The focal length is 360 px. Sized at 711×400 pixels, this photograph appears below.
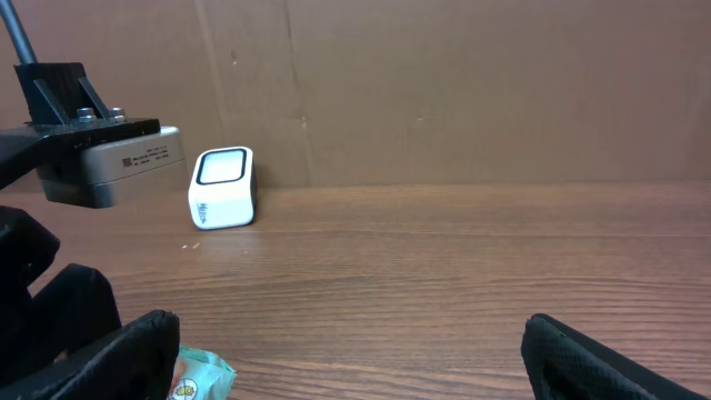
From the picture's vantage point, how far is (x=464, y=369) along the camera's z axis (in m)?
0.290

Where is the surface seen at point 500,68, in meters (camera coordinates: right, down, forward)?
(0.219, -0.192, 0.529)

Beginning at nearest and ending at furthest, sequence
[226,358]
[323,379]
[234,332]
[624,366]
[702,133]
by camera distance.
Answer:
[624,366]
[323,379]
[226,358]
[234,332]
[702,133]

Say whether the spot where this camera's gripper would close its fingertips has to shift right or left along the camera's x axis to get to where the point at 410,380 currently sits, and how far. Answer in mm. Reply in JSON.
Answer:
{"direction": "right", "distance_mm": 46}

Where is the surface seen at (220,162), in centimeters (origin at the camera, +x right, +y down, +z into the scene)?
(-20.5, -5.6, 56.0)

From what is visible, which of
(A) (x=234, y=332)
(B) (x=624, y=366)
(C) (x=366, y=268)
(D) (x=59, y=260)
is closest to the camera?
(B) (x=624, y=366)

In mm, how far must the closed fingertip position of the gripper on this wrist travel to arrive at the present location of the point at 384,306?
280

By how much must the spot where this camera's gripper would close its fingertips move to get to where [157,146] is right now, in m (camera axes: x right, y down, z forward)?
(-0.083, -0.057, 0.058)

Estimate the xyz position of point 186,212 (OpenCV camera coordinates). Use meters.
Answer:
(-0.274, 0.024, 0.593)

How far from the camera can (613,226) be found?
463 mm

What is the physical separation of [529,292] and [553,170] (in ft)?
0.983

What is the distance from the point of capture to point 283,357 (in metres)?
0.316

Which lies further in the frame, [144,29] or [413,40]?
[144,29]

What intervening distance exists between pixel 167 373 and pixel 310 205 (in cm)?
49.5

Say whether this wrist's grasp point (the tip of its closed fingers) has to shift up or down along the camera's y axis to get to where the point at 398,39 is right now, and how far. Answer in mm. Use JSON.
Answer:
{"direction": "up", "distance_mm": 270}

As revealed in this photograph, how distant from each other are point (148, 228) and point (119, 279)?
131 millimetres

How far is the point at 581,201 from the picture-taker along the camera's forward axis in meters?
0.527

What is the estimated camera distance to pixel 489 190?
1.922 feet

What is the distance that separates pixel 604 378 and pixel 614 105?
23.67 inches

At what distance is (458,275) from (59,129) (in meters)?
0.365

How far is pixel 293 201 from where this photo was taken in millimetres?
602

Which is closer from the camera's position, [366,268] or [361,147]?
[366,268]

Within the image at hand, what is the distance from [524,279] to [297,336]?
0.244 meters

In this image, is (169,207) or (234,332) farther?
(169,207)

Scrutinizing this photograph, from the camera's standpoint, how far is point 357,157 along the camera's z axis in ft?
2.034

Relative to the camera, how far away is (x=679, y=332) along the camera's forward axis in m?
0.306

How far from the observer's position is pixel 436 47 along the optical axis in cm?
52.9
